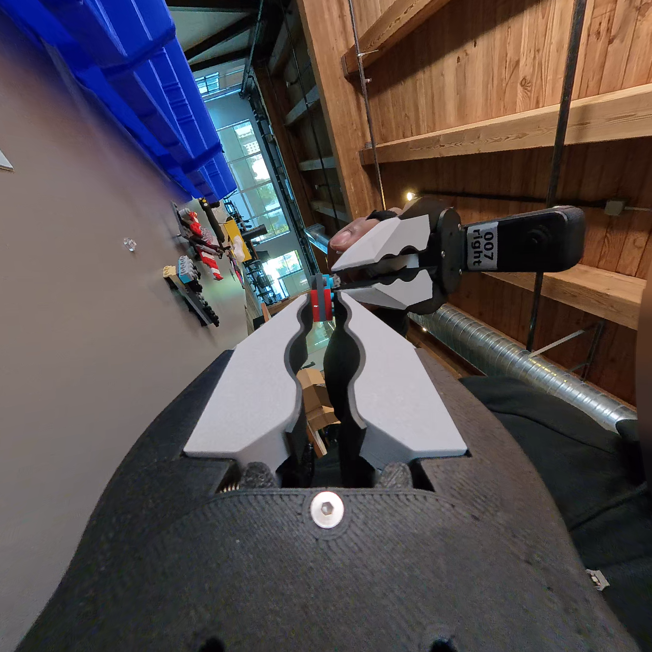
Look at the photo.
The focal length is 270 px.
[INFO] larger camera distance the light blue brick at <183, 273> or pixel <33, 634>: The light blue brick at <183, 273>.
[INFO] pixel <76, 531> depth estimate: 9.2cm.
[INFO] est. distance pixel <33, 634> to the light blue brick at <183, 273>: 25.5cm.
